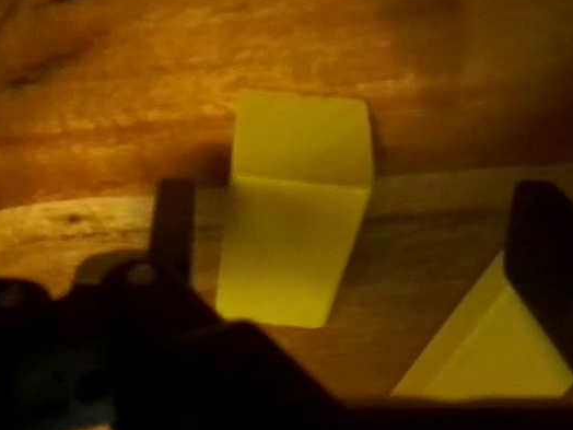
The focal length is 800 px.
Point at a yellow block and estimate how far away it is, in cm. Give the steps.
Location: (302, 143)
Edge pixels: (230, 203), (362, 217)
Apparent size = sqrt((362 - 230)**2 + (217 - 203)**2) = 133 px
Real size ~ 2.8 cm
Depth = focal length * real size / apparent size = 800 * 2.8 / 133 = 16.8 cm
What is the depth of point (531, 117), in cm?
17.9
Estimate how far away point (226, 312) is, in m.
0.203
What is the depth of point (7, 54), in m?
0.172
